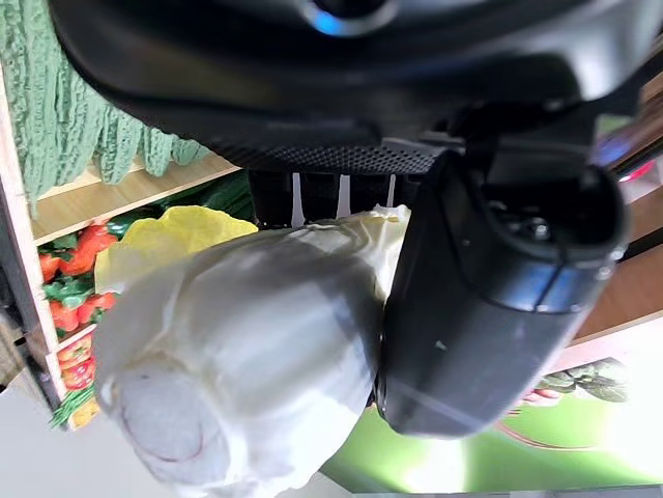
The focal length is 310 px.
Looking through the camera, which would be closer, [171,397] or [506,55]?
[506,55]

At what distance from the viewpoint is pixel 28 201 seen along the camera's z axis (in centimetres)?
33.0

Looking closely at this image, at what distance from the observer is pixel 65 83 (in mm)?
263

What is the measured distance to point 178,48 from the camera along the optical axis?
4.3 cm

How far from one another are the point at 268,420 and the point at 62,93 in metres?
0.357

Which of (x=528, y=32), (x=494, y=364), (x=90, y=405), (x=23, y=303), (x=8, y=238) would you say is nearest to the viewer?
(x=528, y=32)

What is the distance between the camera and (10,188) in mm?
285

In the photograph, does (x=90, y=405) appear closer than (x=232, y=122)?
No

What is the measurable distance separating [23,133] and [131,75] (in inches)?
13.30

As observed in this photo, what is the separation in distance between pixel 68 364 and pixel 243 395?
36.25 inches

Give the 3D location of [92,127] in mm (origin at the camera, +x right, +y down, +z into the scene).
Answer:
(-258, -138, 315)

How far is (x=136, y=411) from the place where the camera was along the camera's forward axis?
6.5 cm

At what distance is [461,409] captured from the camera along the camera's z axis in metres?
0.071

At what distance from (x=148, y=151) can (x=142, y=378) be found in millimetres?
476

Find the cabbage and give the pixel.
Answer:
[237,353]

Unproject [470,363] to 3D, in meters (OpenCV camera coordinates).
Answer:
(0.024, 0.020, 0.062)

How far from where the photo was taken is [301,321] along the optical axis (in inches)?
2.72

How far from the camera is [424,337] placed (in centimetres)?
6.4
